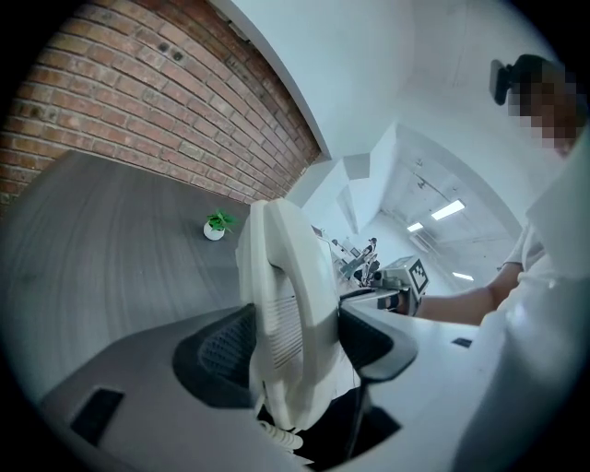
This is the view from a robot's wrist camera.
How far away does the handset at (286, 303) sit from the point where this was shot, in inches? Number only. 4.3
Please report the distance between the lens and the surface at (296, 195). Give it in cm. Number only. 110.9
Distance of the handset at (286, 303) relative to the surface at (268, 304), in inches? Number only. 0.6
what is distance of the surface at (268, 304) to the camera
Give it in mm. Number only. 101
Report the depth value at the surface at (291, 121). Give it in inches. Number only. 27.3
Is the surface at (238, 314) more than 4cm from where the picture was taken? Yes.
